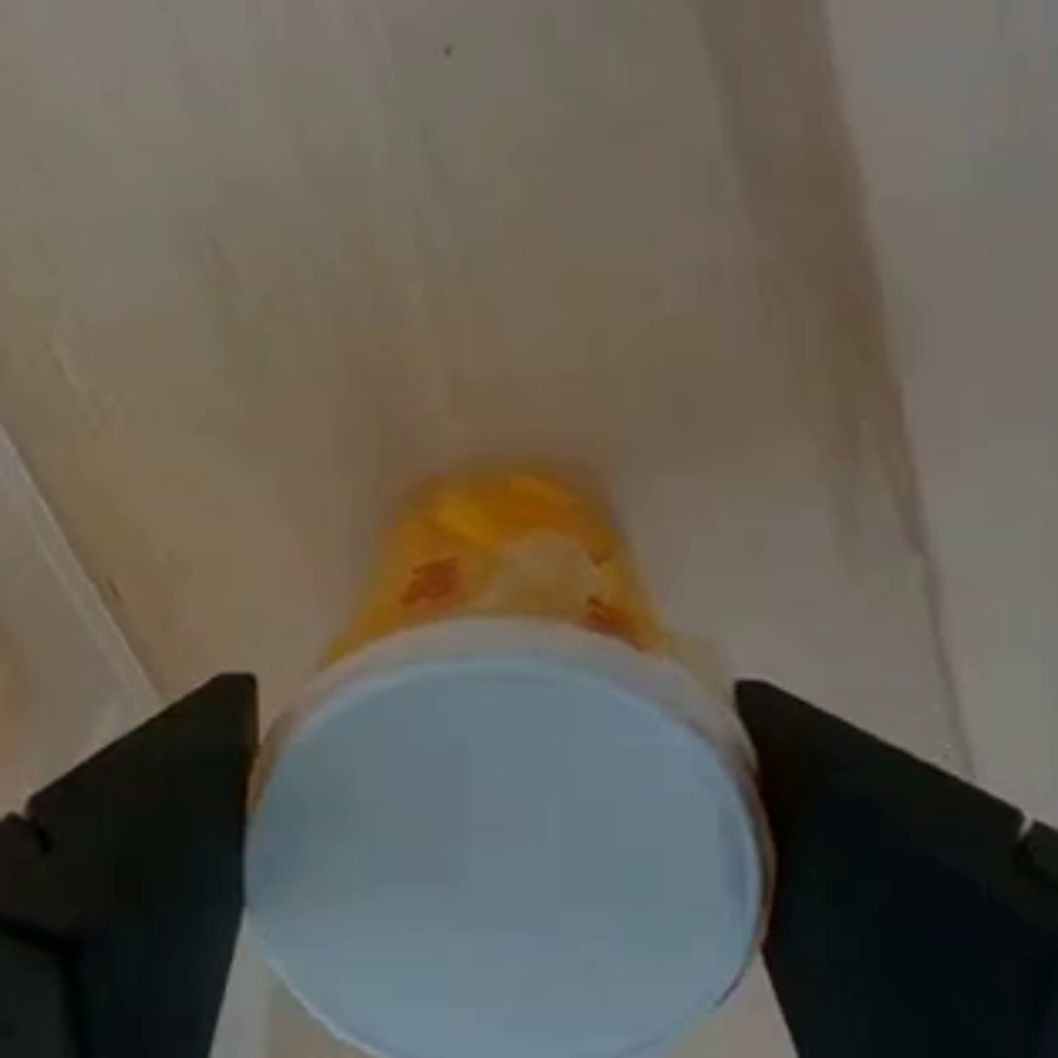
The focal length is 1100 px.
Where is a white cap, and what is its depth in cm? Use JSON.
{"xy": [503, 850], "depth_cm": 9.1}
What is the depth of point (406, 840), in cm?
9.2
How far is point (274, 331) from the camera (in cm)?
15.0
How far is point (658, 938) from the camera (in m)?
0.091
